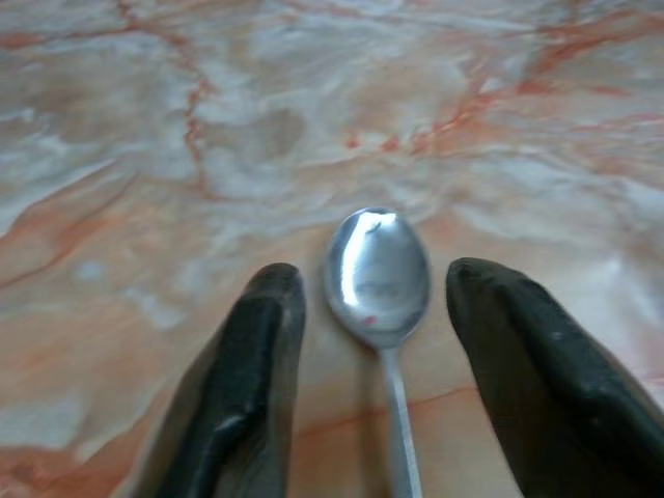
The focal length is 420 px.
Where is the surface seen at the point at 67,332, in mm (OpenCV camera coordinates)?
(-92, 31, 145)

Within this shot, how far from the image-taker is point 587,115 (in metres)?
0.242

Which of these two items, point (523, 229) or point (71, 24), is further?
point (71, 24)

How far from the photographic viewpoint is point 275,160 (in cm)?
21.8

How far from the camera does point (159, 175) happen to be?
212mm

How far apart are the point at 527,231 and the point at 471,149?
64 millimetres

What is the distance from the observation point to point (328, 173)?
0.208 m

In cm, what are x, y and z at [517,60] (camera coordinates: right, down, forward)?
(13.4, -13.3, 30.3)

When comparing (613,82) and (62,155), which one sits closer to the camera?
(62,155)

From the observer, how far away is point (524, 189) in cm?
19.4

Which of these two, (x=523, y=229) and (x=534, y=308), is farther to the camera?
(x=523, y=229)

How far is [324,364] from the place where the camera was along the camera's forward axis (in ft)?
0.434

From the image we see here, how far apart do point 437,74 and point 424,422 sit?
9.63 inches

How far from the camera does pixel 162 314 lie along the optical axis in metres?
0.150

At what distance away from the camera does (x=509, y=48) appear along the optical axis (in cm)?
32.0

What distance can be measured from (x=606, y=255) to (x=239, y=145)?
7.11 inches

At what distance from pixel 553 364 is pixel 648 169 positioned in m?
0.194

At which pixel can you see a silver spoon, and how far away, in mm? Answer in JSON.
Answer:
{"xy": [376, 272], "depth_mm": 143}
